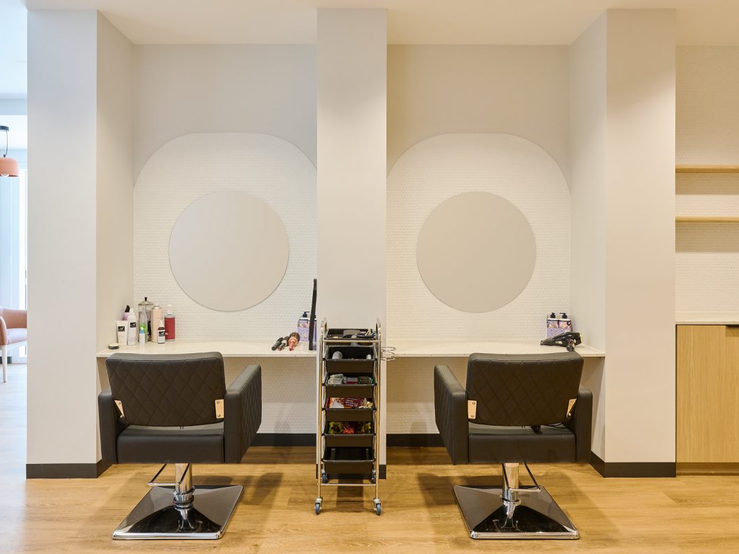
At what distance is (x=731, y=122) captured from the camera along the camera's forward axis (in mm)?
3448

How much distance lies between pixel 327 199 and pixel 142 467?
1.97 m

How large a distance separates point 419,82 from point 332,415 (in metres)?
2.23

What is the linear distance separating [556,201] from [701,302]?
1.16 m

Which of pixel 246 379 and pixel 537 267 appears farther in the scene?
pixel 537 267

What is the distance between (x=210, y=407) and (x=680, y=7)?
3300mm

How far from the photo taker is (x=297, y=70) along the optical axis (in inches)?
135

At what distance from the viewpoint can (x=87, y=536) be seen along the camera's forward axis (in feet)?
7.48

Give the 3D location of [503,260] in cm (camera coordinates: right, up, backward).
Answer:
(90, 11, -347)

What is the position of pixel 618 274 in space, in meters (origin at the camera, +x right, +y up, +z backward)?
(1.42, 0.01, -3.00)

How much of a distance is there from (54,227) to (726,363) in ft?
12.9

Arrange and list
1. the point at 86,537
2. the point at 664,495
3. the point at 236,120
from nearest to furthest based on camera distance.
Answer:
the point at 86,537
the point at 664,495
the point at 236,120

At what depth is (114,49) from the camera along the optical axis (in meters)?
3.10

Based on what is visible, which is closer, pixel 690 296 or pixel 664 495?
pixel 664 495

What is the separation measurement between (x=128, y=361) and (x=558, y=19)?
3.00 meters

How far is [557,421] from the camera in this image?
7.58ft

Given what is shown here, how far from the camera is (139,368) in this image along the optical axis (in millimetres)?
2122

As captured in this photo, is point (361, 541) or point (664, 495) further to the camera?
point (664, 495)

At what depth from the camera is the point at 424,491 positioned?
2.80 m

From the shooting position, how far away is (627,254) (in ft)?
9.85

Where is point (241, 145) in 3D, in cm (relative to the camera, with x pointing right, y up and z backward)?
(-86, 88, -341)

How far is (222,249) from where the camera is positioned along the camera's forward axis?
3.40 metres

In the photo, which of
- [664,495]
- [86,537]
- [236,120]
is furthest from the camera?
[236,120]
